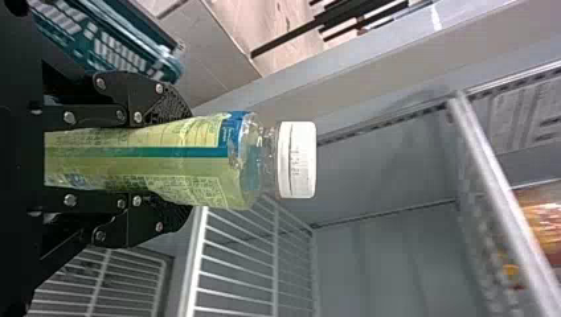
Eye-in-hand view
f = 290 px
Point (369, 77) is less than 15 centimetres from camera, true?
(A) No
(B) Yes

(A) No

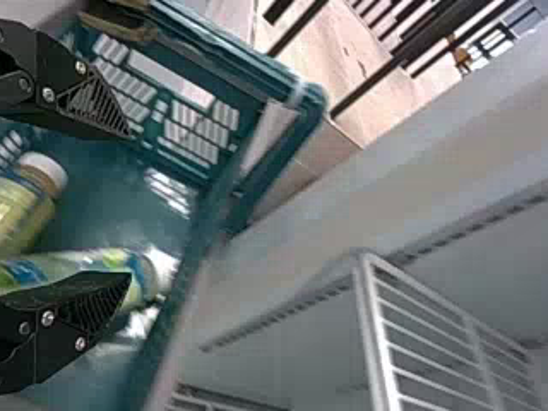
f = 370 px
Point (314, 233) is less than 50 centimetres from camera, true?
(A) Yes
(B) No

(A) Yes

